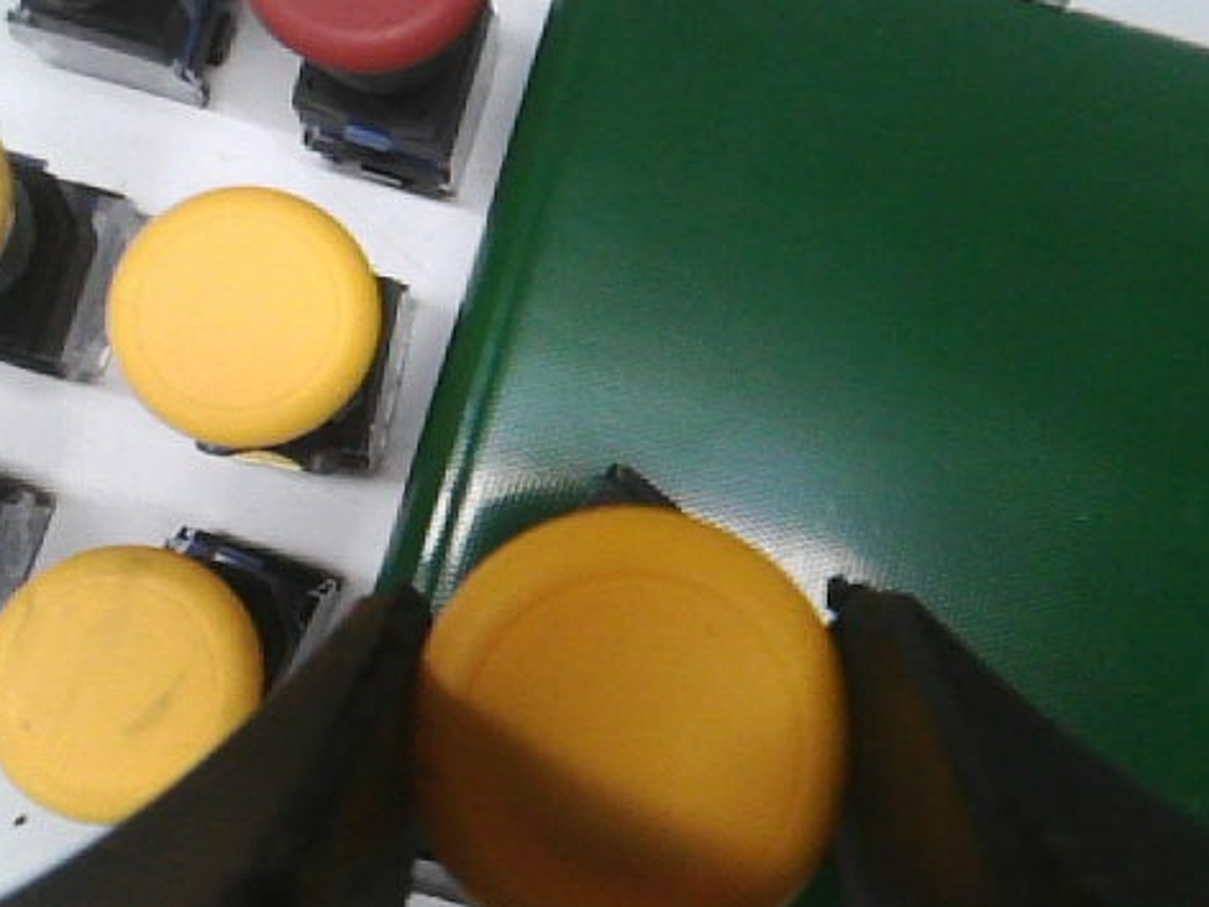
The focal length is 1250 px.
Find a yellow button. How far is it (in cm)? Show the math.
Pixel: (633, 723)
Opposite edges: (418, 736), (843, 736)
Span in the image = 843 − 418 = 425 px
Real span ≈ 3.8 cm
Depth = focal length × real span ÷ span in the image = 1250 × 3.8 ÷ 425 = 11.2 cm
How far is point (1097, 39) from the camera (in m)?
0.200
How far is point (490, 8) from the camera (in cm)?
23.6
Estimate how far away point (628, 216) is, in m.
0.193
